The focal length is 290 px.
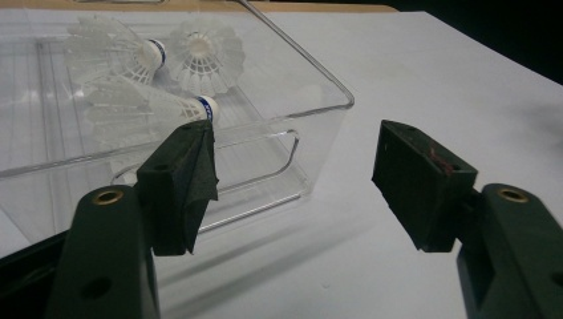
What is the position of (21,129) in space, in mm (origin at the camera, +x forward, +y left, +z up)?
(191, 174, 20)

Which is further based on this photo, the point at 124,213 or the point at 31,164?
the point at 31,164

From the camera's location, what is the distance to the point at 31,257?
6.1 centimetres

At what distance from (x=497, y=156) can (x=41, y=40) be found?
46.1cm

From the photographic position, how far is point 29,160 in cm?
17.7

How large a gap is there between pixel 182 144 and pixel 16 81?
229 millimetres

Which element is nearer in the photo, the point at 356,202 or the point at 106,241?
the point at 106,241

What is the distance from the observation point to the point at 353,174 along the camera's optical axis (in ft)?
0.748

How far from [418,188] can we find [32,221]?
0.130 meters

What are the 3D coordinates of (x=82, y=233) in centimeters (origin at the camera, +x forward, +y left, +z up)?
(6.0, 4.2, -1.6)

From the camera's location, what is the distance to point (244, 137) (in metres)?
0.127

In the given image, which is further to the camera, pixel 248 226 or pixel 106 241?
pixel 248 226

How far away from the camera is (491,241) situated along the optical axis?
0.206 ft

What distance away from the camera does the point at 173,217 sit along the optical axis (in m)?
0.076

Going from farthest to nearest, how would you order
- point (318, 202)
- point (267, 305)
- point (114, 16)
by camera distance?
point (114, 16) → point (318, 202) → point (267, 305)

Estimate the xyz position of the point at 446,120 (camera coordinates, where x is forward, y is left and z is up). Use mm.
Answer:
(324, -188, 44)

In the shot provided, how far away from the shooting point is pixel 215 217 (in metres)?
0.169

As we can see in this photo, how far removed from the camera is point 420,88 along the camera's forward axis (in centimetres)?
36.9

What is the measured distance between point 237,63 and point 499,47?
63.2 centimetres

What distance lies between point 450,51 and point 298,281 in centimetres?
51.0

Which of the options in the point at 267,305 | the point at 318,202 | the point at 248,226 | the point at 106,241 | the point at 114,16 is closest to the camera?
the point at 106,241

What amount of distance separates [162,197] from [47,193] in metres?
0.052

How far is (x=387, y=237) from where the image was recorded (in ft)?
0.627
